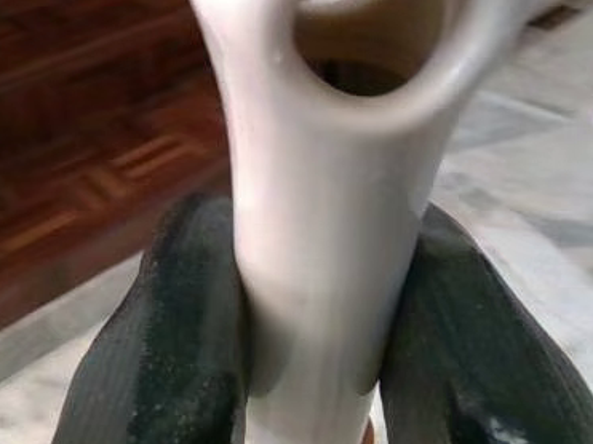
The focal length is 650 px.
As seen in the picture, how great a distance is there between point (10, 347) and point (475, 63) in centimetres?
101.9

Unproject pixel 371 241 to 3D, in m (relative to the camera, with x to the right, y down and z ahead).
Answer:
(0.008, 0.002, 0.067)

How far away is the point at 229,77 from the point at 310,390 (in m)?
0.044

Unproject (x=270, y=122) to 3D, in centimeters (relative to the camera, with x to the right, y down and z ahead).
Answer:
(-0.2, -0.9, 5.8)

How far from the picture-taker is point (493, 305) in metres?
0.072

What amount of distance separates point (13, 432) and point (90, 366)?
980 mm

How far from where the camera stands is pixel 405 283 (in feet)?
0.257

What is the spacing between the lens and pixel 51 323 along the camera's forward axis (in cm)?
99.4

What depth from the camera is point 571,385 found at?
0.066 m

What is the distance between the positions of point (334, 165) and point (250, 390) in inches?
1.52

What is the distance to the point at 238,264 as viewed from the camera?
7.5cm

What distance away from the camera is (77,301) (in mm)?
1011

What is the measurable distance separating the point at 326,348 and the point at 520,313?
0.071ft

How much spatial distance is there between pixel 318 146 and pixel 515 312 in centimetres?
3.0

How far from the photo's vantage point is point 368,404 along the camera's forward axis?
0.318 feet

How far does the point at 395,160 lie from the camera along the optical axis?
0.061m

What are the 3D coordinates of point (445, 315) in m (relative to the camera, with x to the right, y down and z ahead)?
(0.016, 0.010, 0.072)

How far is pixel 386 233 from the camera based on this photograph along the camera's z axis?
6.7 cm
